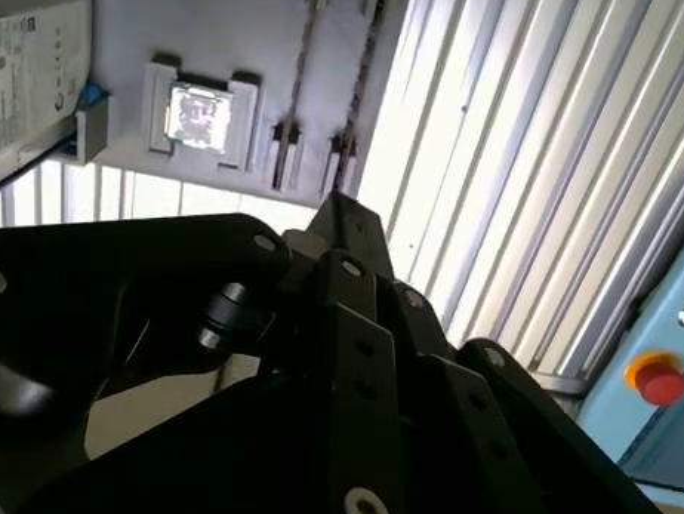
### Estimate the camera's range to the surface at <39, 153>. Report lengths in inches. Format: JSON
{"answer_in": 11.5}

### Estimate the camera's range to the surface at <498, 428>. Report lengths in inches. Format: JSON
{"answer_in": 3.5}

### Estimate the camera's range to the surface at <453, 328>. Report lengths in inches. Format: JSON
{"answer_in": 17.3}

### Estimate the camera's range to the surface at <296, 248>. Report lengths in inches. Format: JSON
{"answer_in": 4.9}

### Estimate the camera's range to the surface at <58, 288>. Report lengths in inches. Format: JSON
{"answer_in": 3.1}

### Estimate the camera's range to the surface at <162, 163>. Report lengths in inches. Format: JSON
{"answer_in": 14.3}

